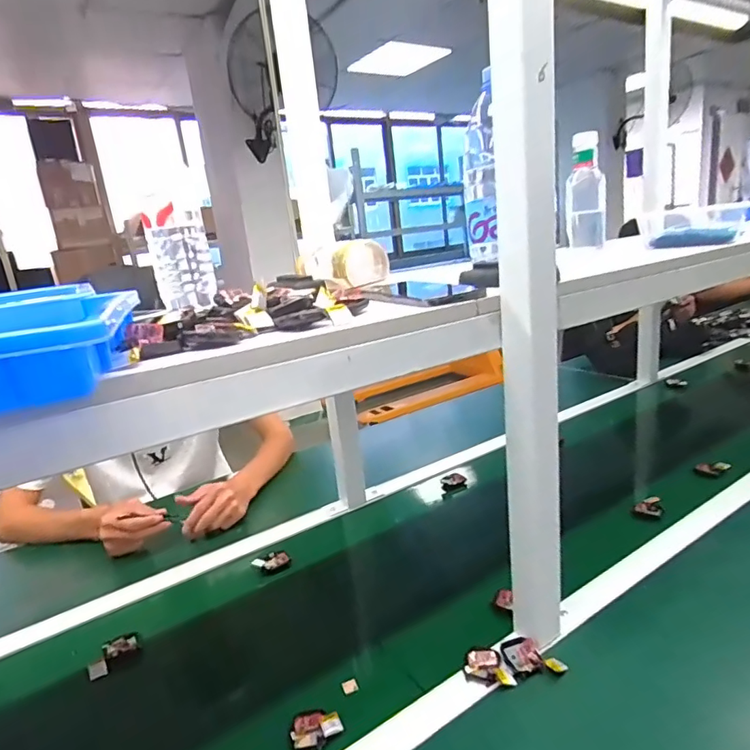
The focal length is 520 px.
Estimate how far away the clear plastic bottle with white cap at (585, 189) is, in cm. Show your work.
Edges: (586, 131), (584, 247)
Real span ≈ 20.7 cm
Apparent span = √((586 − 584)² + (247 − 131)²) = 116 px
Distance from the camera = focal length × real span ÷ apparent span = 520 × 20.7 ÷ 116 = 92.8 cm
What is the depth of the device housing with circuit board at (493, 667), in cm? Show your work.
Edges: (466, 654), (516, 684)
Real span ≈ 6.7 cm
Apparent span = √((516 − 466)² + (684 − 654)²) = 58 px
Distance from the camera = focal length × real span ÷ apparent span = 520 × 6.7 ÷ 58 = 60.1 cm
